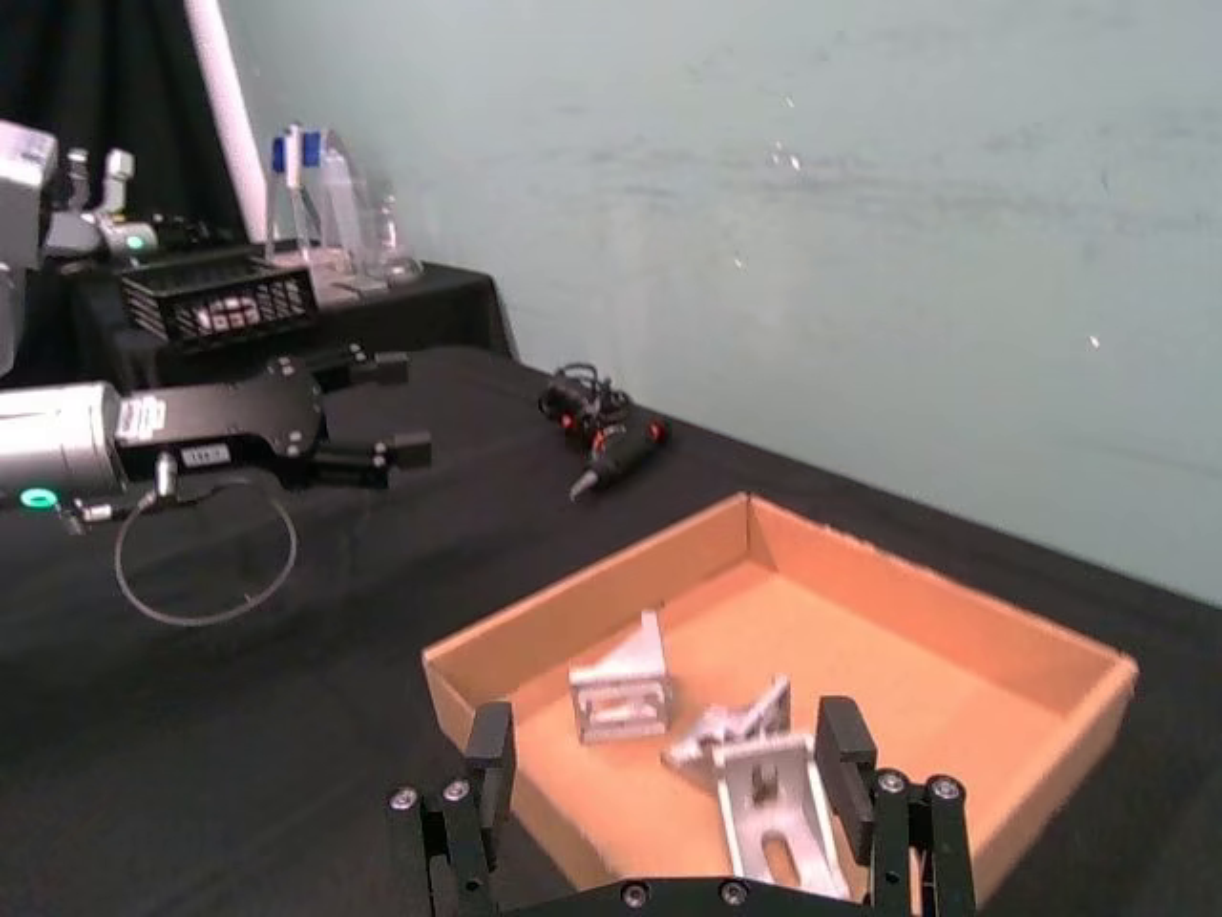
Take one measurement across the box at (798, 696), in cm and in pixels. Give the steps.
True span ≈ 27.0 cm
Opposite edges: (429, 682), (1123, 709)
Apparent span = √((1123 - 429)² + (709 - 682)²) = 695 px
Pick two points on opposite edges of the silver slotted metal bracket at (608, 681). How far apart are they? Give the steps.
True span ≈ 4.0 cm
Opposite edges: (570, 689), (667, 670)
Apparent span = √((667 - 570)² + (689 - 670)²) = 99 px
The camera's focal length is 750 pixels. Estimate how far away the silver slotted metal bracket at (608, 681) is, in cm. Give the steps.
Distance = focal length × true span / apparent span = 750 × 4.0 / 99 = 30.3 cm
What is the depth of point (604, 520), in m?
0.494
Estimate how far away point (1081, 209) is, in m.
0.598
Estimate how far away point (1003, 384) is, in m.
0.697
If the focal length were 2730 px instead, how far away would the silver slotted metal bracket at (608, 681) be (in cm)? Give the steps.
Distance = focal length × true span / apparent span = 2730 × 4.0 / 99 = 110.3 cm
